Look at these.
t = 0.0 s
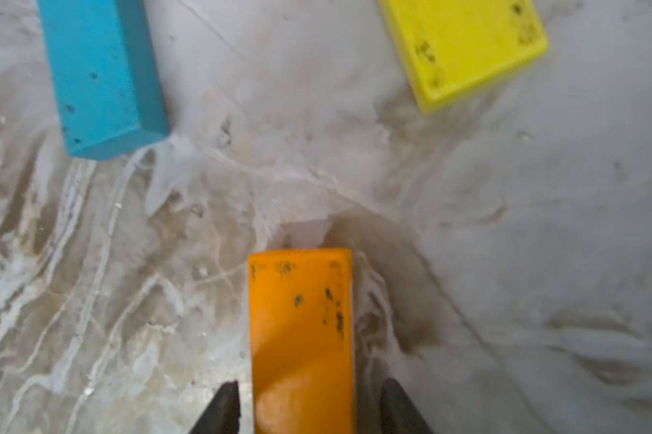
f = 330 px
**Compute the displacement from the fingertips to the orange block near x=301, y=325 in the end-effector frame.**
0.3 cm left; 2.6 cm up; 0.0 cm back

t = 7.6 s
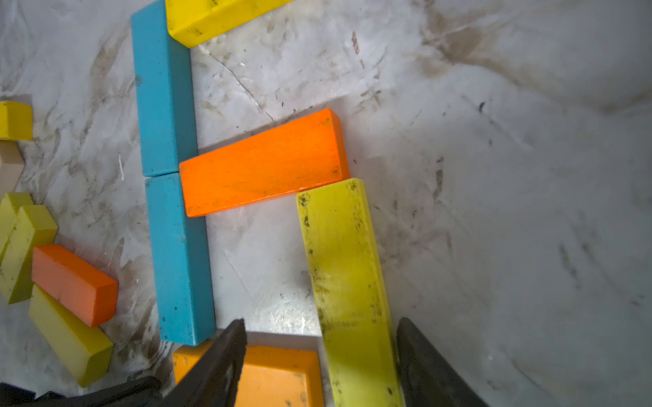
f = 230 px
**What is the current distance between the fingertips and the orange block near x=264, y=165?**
7.2 cm

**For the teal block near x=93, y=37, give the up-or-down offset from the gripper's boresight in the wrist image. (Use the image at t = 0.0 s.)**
8.8 cm up

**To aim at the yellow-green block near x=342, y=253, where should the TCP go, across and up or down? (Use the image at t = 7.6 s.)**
0.8 cm right; 2.9 cm up

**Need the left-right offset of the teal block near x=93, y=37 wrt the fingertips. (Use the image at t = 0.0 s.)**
6.8 cm left

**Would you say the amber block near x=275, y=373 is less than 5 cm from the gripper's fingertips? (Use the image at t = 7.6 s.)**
yes

